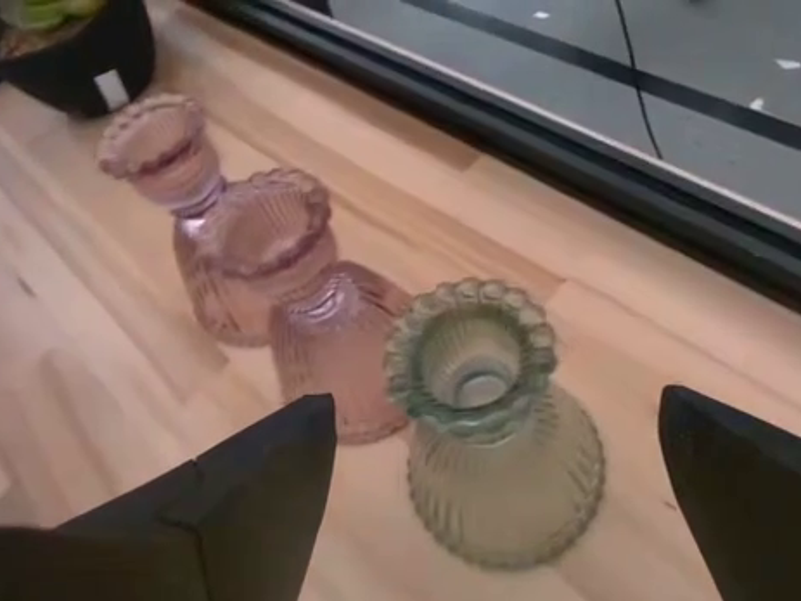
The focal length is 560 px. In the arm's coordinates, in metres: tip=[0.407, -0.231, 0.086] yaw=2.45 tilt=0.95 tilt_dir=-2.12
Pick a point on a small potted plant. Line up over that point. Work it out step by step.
Small potted plant: pixel (68, 49)
Spot straight below the gripper: (532, 512)
Error right in the image ~ -0.240 m
Error up in the image ~ 0.253 m
Image right, in the arm's axes = (cos(yaw), sin(yaw)) = (cos(2.45), sin(2.45)) = (-0.770, 0.638)
Image up, in the arm's axes = (-sin(yaw), cos(yaw)) = (-0.638, -0.770)
Move = error right * image right + error up * image up = -0.240 * (-0.770, 0.638) + 0.253 * (-0.638, -0.770) = (0.023, -0.348) m
Goal = tip + move = (0.407, -0.231) + (0.023, -0.348) = (0.430, -0.579) m
Distance to move = sqrt(0.023**2 + (-0.348)**2) = 0.349 m
Lined up to begin with (within 0.02 m)? 0.349 >= 0.02, so no
